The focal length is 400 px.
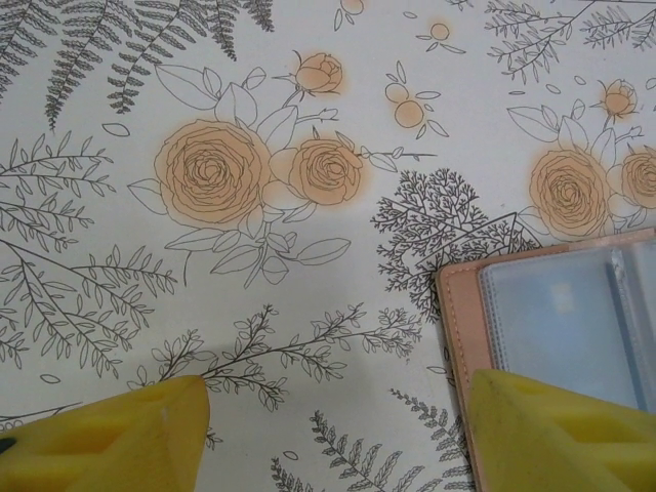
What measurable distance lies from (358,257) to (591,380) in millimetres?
98

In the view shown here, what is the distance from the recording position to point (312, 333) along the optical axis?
14.1 cm

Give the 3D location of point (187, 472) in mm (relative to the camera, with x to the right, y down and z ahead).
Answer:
(-29, 46, 80)

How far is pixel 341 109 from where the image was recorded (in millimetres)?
156

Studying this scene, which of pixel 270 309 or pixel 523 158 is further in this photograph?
pixel 523 158

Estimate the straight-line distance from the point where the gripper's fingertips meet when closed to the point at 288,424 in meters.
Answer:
0.051

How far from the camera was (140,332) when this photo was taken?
131 millimetres

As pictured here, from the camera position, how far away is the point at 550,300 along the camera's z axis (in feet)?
0.488

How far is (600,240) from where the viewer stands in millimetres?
163

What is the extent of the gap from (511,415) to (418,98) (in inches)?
5.10

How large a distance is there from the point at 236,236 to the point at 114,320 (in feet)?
0.157

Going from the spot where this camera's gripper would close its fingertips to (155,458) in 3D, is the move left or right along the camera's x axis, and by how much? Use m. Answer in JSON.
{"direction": "left", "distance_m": 0.032}

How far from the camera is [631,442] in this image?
6.1 cm

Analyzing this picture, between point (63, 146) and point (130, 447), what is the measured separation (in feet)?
0.378

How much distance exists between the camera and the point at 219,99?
14.8 cm

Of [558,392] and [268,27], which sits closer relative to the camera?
[558,392]

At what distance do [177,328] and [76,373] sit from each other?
33 mm

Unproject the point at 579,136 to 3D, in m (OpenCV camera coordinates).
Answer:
(0.110, -0.049, 0.176)

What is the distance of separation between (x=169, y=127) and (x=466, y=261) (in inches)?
4.81

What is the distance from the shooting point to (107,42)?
0.469 ft

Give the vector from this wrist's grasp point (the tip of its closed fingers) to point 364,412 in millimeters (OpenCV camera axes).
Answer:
(10, 24, 46)

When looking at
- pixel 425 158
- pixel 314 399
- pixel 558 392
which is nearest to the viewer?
pixel 558 392

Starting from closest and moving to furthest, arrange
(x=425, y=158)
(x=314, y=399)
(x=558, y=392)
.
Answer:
(x=558, y=392) < (x=314, y=399) < (x=425, y=158)

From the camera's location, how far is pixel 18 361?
4.83 inches

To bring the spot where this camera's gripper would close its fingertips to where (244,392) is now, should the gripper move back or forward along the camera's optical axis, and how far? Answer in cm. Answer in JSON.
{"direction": "forward", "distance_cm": 4.0}

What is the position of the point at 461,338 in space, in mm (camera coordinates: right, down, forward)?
(47, 33, 144)
